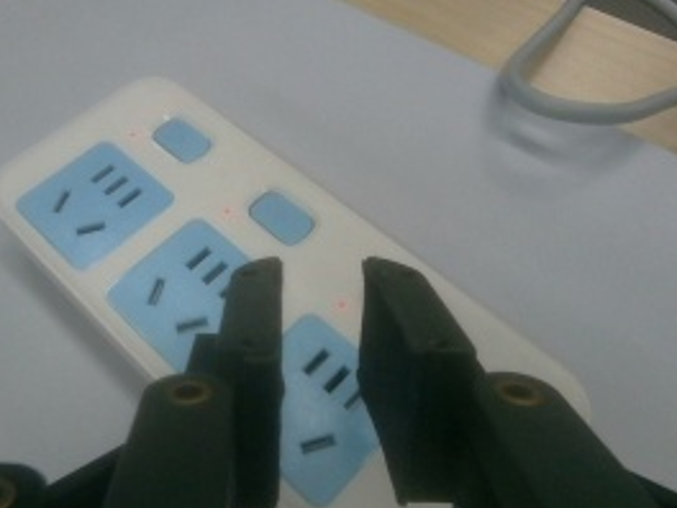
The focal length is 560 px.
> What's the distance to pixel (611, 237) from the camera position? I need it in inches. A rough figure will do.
8 in
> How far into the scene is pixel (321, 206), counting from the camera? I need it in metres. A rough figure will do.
0.16 m
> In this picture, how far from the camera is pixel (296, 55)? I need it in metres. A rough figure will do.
0.23 m
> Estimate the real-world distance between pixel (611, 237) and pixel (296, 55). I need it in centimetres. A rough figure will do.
14 cm
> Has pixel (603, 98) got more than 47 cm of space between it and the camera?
no
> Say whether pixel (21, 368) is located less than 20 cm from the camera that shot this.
yes
